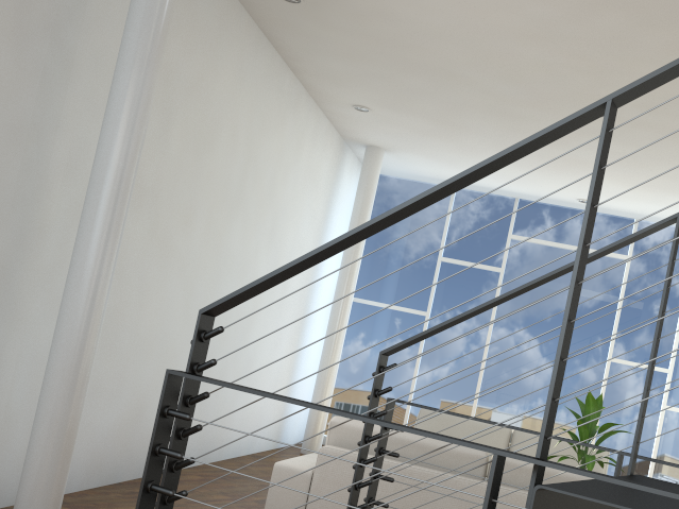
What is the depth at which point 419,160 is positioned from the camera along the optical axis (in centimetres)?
743

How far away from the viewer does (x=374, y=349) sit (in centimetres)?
811

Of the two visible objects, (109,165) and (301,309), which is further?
(301,309)

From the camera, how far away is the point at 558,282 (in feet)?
25.9

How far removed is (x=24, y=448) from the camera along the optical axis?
3.51 m

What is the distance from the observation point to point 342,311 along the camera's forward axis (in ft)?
23.4

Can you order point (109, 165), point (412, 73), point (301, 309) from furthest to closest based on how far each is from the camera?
point (301, 309)
point (412, 73)
point (109, 165)

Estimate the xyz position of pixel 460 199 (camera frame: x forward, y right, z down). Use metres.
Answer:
(8.15, 1.05, -0.48)

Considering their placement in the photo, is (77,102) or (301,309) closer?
(77,102)

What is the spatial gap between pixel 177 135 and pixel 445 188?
111 inches

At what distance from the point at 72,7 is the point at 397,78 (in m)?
2.45

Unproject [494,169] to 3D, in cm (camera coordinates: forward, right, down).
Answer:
(171, 28, -15)

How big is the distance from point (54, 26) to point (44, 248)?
77 centimetres

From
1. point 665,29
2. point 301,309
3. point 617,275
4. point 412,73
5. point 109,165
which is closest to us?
point 109,165

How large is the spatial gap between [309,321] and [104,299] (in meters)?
4.17

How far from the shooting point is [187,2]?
13.8ft

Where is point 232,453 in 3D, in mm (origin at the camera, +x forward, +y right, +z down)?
(5992, -686, 1272)

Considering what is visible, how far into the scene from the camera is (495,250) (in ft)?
26.3

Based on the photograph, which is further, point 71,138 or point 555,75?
point 555,75

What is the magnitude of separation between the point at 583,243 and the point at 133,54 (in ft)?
6.83

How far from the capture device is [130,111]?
10.5 feet

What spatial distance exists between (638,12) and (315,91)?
2.65 meters

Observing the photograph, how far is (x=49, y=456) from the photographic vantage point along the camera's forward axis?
309cm
